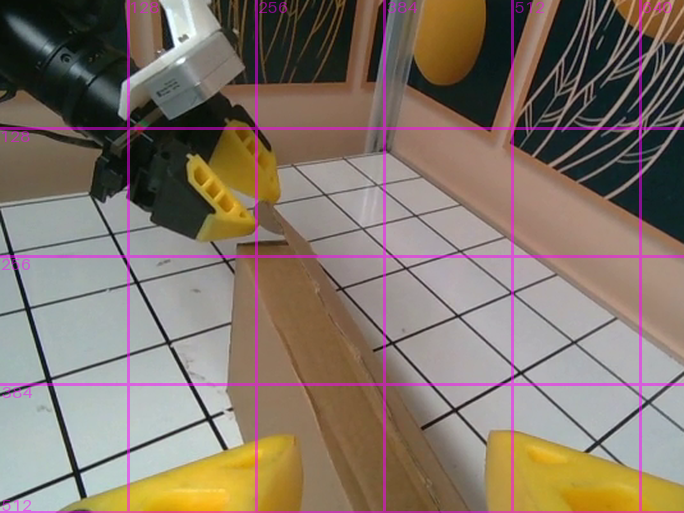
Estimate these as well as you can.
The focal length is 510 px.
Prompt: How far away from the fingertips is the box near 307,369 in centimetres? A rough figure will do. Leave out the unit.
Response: 19

